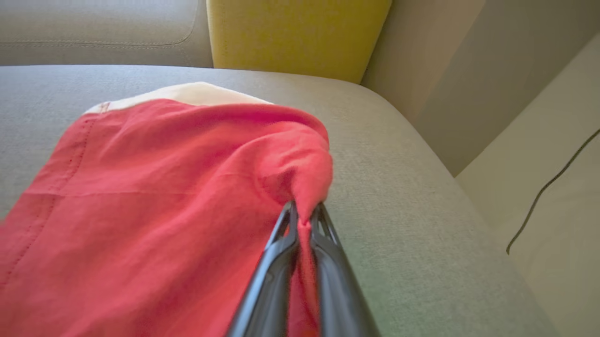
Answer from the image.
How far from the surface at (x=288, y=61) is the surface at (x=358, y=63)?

13.2 cm

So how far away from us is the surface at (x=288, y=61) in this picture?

41.3 cm

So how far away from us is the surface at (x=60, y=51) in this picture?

38.4 cm

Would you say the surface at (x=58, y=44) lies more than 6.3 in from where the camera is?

yep

